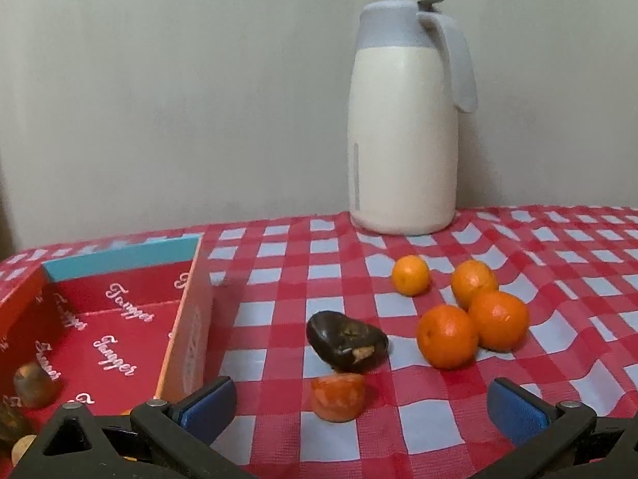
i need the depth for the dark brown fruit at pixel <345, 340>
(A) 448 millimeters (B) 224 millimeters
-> B
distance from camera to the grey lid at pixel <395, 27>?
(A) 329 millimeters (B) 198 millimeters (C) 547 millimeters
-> A
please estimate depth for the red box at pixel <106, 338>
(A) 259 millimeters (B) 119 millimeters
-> A
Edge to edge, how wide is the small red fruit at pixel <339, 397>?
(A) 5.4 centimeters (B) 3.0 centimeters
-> B
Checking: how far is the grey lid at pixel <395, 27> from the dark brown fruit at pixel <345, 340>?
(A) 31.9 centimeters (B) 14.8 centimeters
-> A
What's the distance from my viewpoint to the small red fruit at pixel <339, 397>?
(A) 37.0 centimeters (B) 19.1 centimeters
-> B
